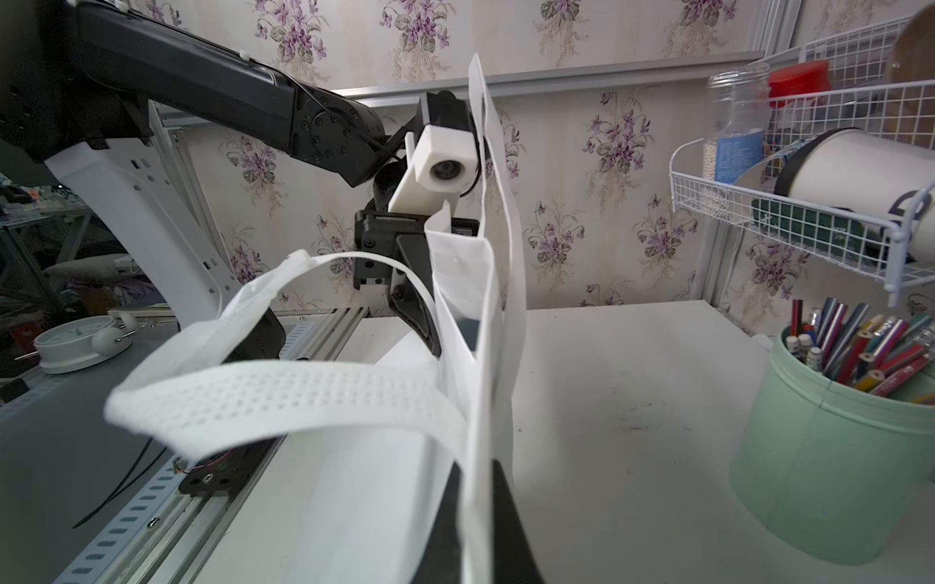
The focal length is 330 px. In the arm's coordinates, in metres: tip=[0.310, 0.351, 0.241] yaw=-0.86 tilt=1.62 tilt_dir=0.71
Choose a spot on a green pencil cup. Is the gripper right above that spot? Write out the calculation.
Green pencil cup: pixel (832, 465)
Going straight down, the gripper lands at: (472, 477)
Error right in the image: about 0.263 m
Error up in the image: about 0.112 m
Image right, in the arm's axes = (cos(yaw), sin(yaw)) = (cos(-0.86), sin(-0.86)) = (0.652, -0.758)
Image up, in the arm's axes = (-sin(yaw), cos(yaw)) = (0.758, 0.652)
Move = error right * image right + error up * image up = 0.263 * (0.652, -0.758) + 0.112 * (0.758, 0.652) = (0.256, -0.126) m
Goal = tip + move = (0.310, 0.351) + (0.256, -0.126) = (0.566, 0.225) m
Length of the move = sqrt(0.256^2 + (-0.126)^2) = 0.285 m
Lined up (within 0.02 m)? 0.285 >= 0.02, so no
